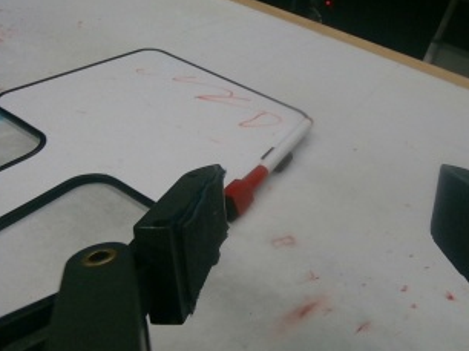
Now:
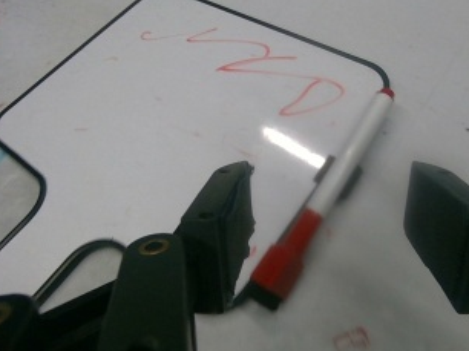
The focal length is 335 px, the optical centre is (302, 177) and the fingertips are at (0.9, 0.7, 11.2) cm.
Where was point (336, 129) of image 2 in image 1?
[275, 137]
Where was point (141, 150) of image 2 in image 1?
[134, 129]
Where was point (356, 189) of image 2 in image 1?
[287, 167]
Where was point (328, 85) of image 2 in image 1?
[271, 116]
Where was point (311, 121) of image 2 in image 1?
[259, 131]
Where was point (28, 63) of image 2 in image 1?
[30, 69]
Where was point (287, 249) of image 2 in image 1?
[246, 182]
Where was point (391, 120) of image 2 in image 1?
[309, 139]
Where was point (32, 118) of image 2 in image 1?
[35, 100]
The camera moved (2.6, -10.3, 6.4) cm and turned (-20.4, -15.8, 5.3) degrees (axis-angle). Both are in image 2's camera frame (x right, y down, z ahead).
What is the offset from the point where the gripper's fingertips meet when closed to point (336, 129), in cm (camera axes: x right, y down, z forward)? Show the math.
Same point in image 1: (275, 137)
Lens distortion: small
Corrected for the turn = (275, 137) rotated by (20.4, 15.8, -5.3) degrees = (361, 1)
Shift in y = 1 − 129 = -128 px
Pixels from centre = 1 − 177 = -176 px
Depth = (focal length × move down − pixels from centre × move ahead) ÷ shift = (335 × (-10.3) − (-176) × 6.4) ÷ (-128) = (-3450.5 − (-1126.4)) ÷ (-128) = -2324.1 ÷ (-128) = 18.2 cm
Right of the camera = (x − centre x) × depth ÷ focal length = (336 − 302) × 18.2 ÷ 335 = 1.8 cm
Down from the camera = (y − centre y) × depth ÷ focal length = (129 − 177) × 18.2 ÷ 335 = -2.6 cm
From the fingertips = (right, down, depth) − fingertips = (1.8, -2.6, 18.2) − (0.9, 0.7, 11.2) = (0.9, -3.3, 7.0) cm
Between the fingers? no
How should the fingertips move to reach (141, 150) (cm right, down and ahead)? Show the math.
Same point in image 1: (134, 129)
Lens distortion: small
Corrected for the turn = (134, 129) rotated by (20.4, 15.8, -5.3) degrees = (218, 19)
Shift in y = 19 − 150 = -131 px
Pixels from centre = 19 − 177 = -158 px
Depth = (focal length × move down − pixels from centre × move ahead) ÷ shift = (335 × (-10.3) − (-158) × 6.4) ÷ (-131) = (-3450.5 − (-1011.2)) ÷ (-131) = -2439.3 ÷ (-131) = 18.6 cm
Right of the camera = (x − centre x) × depth ÷ focal length = (141 − 302) × 18.6 ÷ 335 = -8.9 cm
Down from the camera = (y − centre y) × depth ÷ focal length = (150 − 177) × 18.6 ÷ 335 = -1.5 cm
From the fingertips = (right, down, depth) − fingertips = (-8.9, -1.5, 18.6) − (0.9, 0.7, 11.2) = (-9.8, -2.2, 7.4) cm
Between the fingers? no
